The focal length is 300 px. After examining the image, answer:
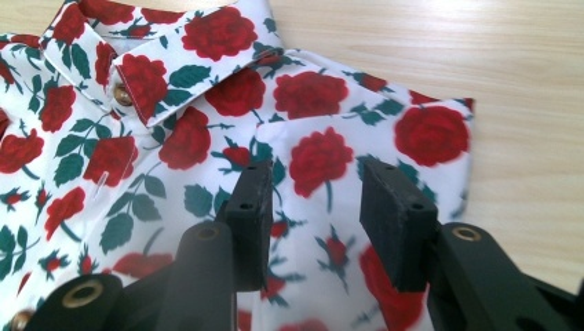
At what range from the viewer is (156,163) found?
15.9 centimetres

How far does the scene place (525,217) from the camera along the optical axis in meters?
0.14

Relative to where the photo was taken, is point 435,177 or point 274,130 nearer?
point 435,177

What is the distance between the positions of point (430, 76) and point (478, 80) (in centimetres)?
2.6

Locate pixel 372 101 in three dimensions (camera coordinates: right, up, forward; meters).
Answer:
(0.043, 0.034, 0.159)

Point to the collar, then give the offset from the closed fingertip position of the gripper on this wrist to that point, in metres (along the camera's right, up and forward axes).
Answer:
(171,53), offset (-0.073, 0.066, 0.047)

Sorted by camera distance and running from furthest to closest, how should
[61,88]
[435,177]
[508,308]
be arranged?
[61,88] > [435,177] > [508,308]

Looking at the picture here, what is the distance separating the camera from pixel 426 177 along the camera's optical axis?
137 millimetres

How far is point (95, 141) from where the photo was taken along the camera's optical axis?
0.18m

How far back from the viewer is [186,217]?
154mm

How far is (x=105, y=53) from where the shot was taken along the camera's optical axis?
0.16m

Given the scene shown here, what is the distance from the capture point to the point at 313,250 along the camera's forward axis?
14.1 centimetres

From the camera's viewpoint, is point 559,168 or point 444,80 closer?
point 559,168

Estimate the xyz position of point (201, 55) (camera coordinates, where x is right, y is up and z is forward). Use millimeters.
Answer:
(-49, 59, 162)

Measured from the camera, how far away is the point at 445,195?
0.434 feet

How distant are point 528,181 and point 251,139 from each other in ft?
0.46

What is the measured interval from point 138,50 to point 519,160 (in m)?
0.20
